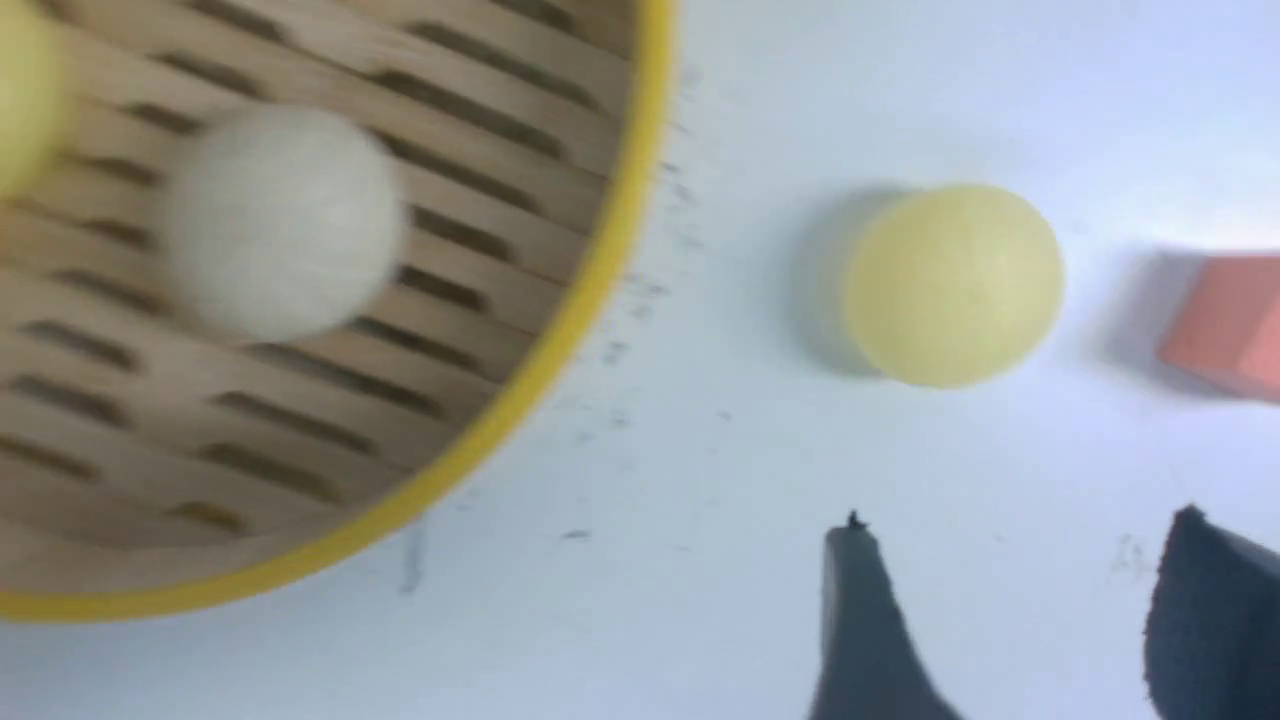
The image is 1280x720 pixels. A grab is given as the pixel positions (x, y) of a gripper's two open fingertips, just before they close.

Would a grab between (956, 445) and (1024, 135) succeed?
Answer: Yes

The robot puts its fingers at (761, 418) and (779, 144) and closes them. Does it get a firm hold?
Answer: No

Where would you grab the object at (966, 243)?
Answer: [[928, 422], [943, 146]]

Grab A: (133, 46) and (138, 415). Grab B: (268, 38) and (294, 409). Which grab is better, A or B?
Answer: B

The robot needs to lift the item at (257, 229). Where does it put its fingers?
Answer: [[250, 387], [341, 73]]

